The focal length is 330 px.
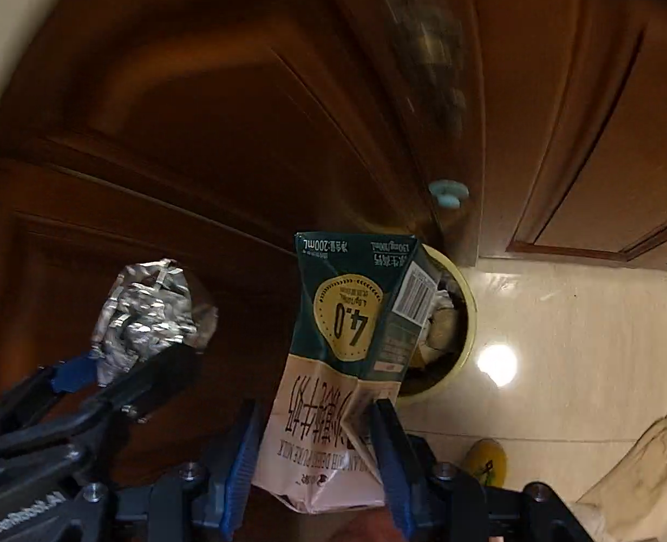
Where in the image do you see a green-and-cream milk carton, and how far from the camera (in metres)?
(347, 360), 0.113 metres

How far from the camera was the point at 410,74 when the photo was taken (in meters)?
0.148

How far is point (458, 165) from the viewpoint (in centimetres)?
24.0

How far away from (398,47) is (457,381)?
0.635m

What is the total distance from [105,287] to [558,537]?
0.402m

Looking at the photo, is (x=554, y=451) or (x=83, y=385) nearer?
(x=83, y=385)

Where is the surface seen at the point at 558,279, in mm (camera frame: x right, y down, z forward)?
(465, -1, 572)

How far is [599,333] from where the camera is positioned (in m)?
0.520

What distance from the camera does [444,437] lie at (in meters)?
0.613

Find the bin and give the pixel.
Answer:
[469, 321]

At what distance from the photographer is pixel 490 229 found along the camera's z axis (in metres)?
0.418

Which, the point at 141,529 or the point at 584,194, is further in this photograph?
the point at 584,194

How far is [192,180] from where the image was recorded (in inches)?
12.56

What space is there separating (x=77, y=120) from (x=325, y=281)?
8.87 inches

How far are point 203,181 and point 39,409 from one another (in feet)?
0.880

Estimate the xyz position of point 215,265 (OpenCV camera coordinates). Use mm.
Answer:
(-177, -12, 479)

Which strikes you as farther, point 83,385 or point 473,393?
point 473,393

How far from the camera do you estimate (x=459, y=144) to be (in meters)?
0.210

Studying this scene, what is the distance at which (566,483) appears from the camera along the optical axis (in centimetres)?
48.3
